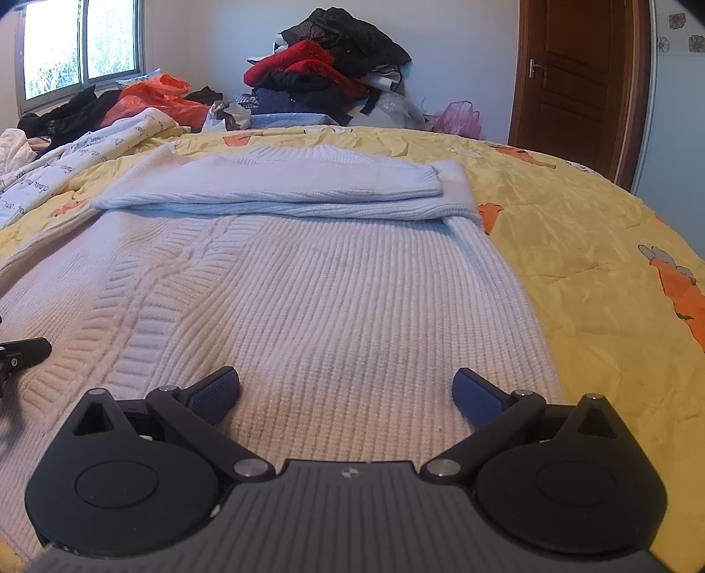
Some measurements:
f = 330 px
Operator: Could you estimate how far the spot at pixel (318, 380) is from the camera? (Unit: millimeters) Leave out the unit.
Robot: 142
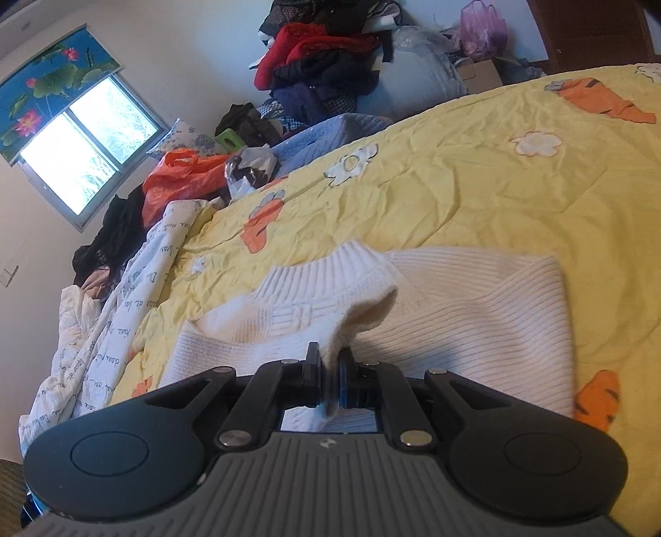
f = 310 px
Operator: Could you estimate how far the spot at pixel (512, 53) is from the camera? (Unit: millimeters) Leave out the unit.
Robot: 1212
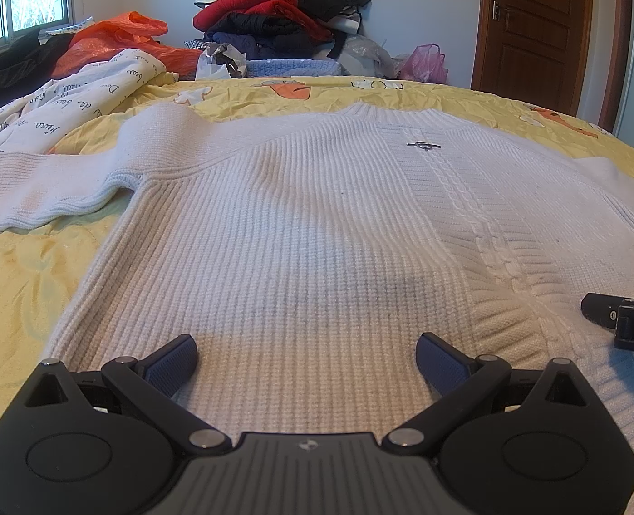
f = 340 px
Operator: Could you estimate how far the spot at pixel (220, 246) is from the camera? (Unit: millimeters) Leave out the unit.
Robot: 191
